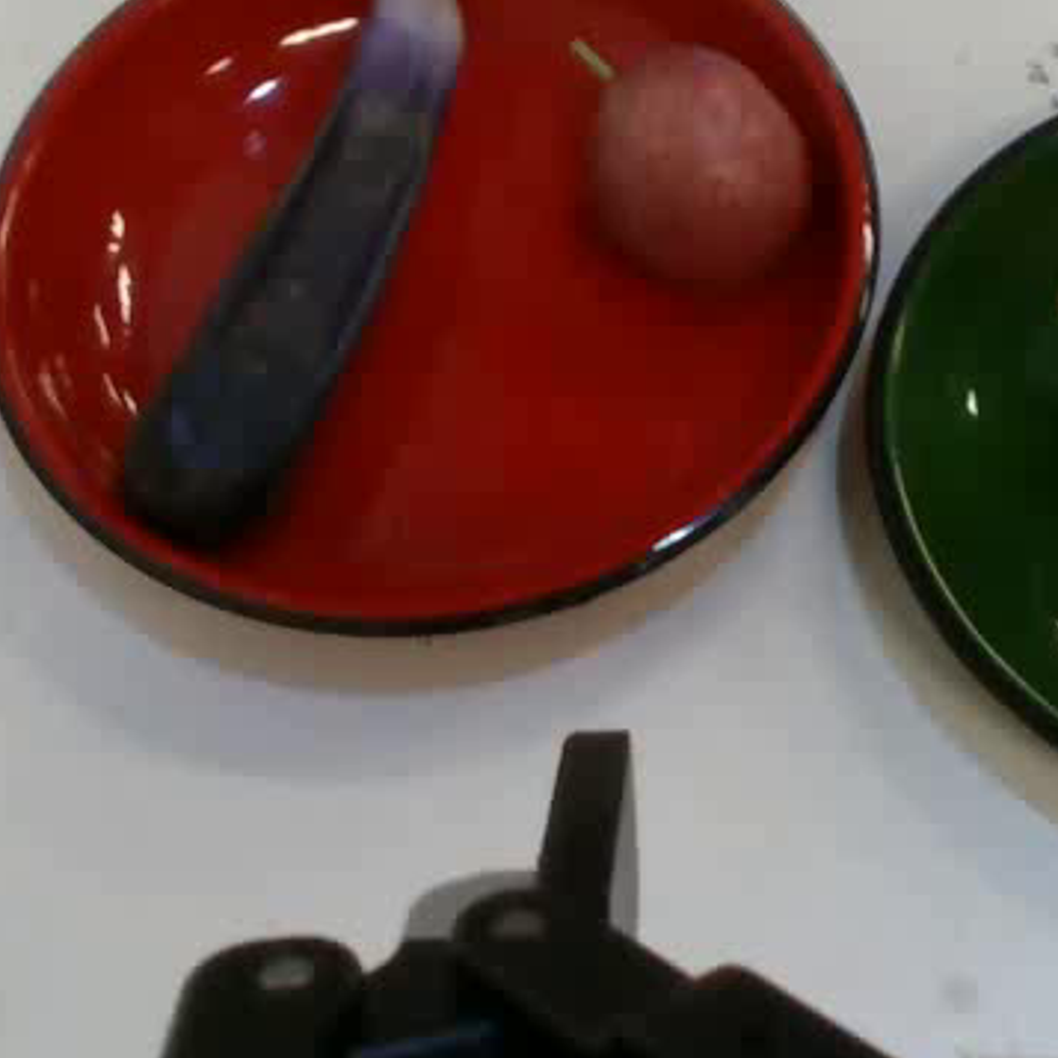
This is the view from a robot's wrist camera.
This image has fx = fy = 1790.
Prompt: Would you mind estimating how wide the eggplant at (291, 291) is? Measure in centimeters. A rough figure will do. Write numbers in words.
Response: Four centimetres.

Prompt: Distance from the red plate at (490, 502) to the green plate at (1050, 588)? Measure in centimeters. A rough figure will do. Write numbers in words.
Response: Fifteen centimetres.

